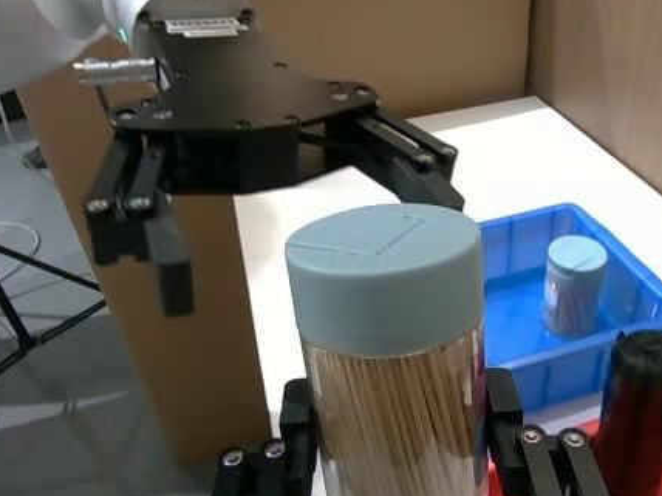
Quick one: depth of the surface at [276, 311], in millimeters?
624 millimetres.
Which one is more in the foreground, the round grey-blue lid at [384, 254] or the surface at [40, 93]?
The round grey-blue lid at [384, 254].
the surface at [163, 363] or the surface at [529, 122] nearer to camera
The surface at [529, 122].
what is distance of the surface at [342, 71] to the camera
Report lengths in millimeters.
878 millimetres.
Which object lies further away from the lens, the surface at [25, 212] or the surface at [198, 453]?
The surface at [25, 212].
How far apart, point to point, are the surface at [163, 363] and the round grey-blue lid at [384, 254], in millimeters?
1005 millimetres.
